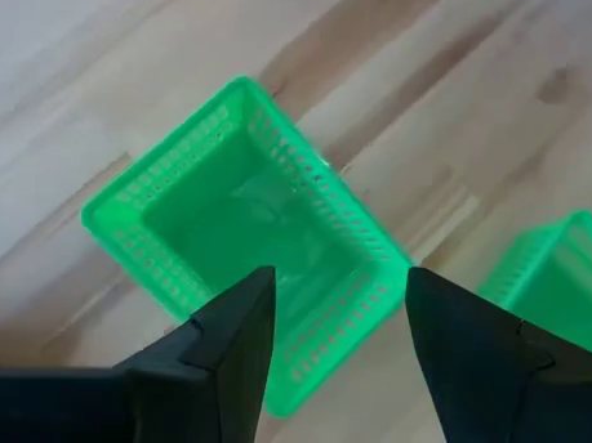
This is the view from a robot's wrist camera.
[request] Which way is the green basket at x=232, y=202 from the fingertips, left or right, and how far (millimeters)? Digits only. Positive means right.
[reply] -62
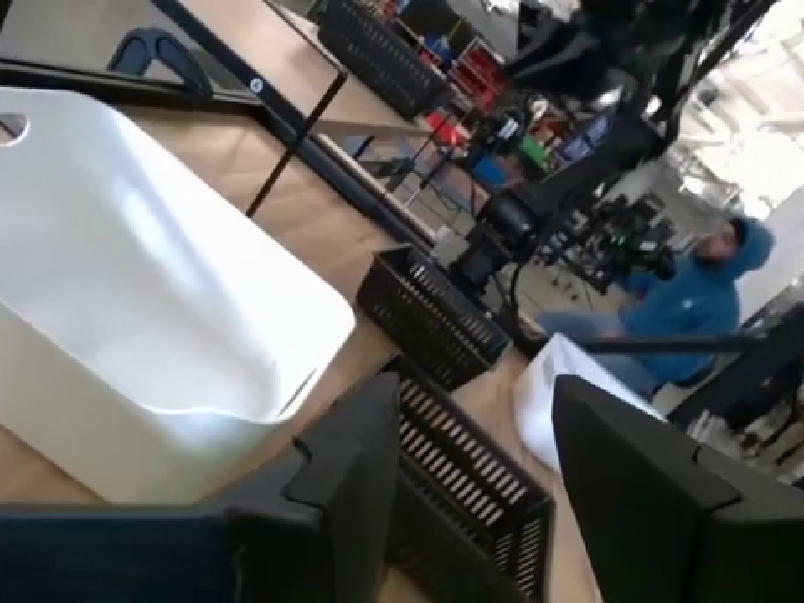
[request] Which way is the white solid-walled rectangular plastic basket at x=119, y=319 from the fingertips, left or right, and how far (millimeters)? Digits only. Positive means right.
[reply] -189
